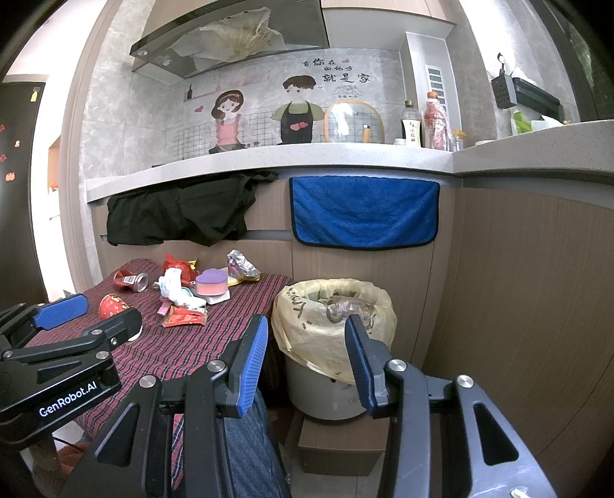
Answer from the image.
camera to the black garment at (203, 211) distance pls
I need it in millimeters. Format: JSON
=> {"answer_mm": 574}
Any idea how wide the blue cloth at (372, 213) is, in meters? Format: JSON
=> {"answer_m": 0.173}
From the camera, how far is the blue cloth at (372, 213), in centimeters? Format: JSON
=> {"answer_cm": 53.1}
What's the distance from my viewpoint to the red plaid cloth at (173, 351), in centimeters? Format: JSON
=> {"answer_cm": 31.6}
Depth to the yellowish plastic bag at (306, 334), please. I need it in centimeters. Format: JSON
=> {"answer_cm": 39.6}
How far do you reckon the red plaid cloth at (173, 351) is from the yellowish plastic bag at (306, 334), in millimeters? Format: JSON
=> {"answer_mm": 228}
